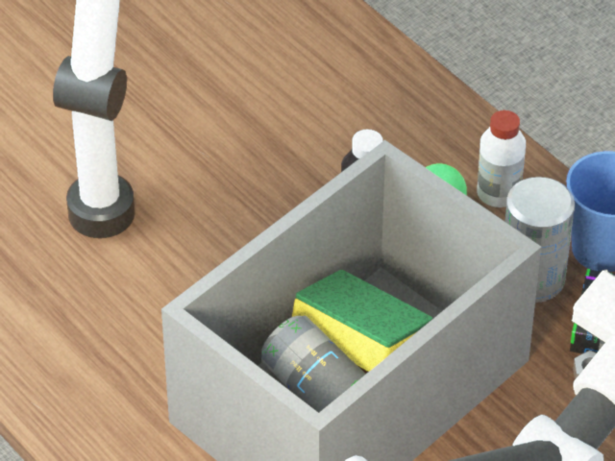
Find the distance between the spot at [263, 352] and the camera. Round it. 7ft
What is the Euclidean distance between the sponge at [358, 317] and the bottle at [501, 158]? Round it. 1ft
How far is the can at [545, 227] from where the picture was taken? Round it. 8ft
The jar at [308, 362] is how far from the can at [545, 227]? Round it. 1ft
How far does the camera sit from the sponge at [358, 317]? Round it. 7ft
How far is the spot at [319, 440] to the spot at [424, 120]? Round it. 2ft
Say how far the spot at [263, 352] is from the spot at [593, 389]. Round it. 1ft
What depth would a depth sensor at the camera report for the jar at [308, 362]? Round it. 7ft
